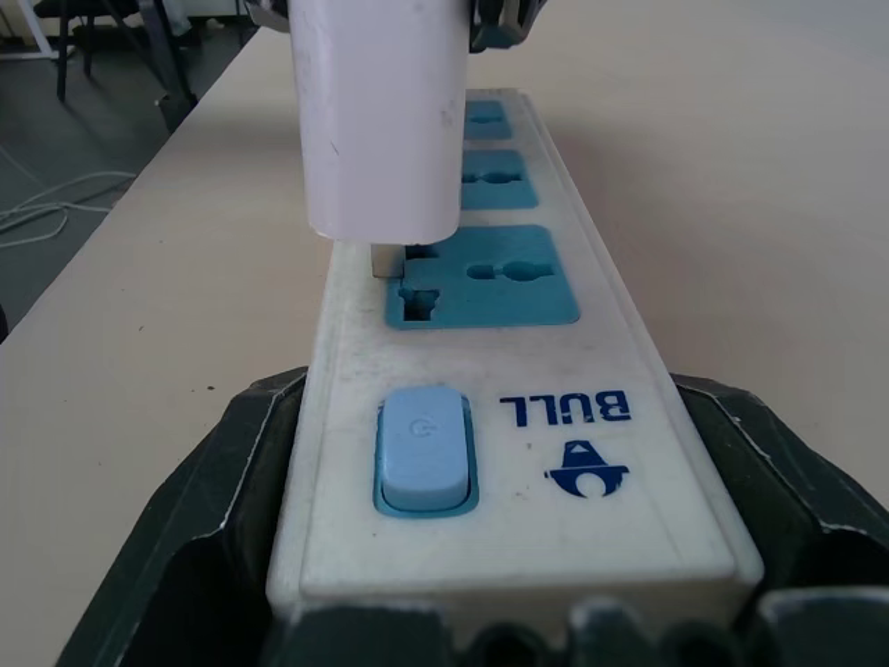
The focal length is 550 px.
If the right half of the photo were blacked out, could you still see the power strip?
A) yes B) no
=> B) no
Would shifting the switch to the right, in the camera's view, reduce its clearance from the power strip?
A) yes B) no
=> A) yes
